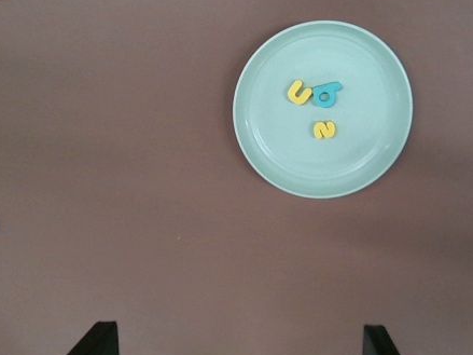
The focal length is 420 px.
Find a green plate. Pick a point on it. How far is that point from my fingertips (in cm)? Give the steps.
Where the fingertips would meet: at (244, 333), depth ≈ 16.4 cm
Green plate: at (366, 152), depth ≈ 49.2 cm
Forward = object depth - fingertip depth = 49.2 - 16.4 = 32.8 cm
Right of the fingertips ≈ 12.2 cm
Down from the fingertips ≈ -9.4 cm
Total distance = sqrt(forward^2 + right^2 + down^2) = sqrt(32.8^2 + 12.2^2 + (-9.4)^2) = 36.2 cm
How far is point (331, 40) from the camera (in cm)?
45.2
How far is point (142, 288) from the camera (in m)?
0.590
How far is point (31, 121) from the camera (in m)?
0.517
